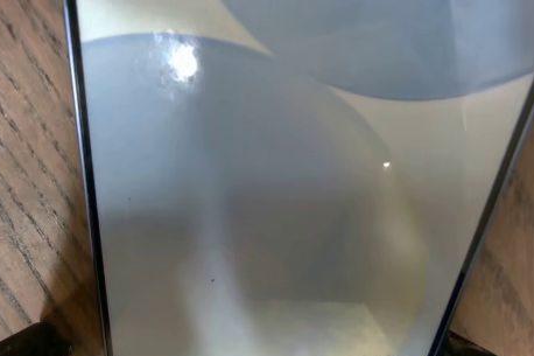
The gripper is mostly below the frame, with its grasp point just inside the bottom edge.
Query: Estimate the gripper-frame move that brings the fingertips to the phone.
A) right by 13 millimeters; down by 55 millimeters; forward by 2 millimeters B) right by 13 millimeters; up by 55 millimeters; forward by 2 millimeters
Result: B
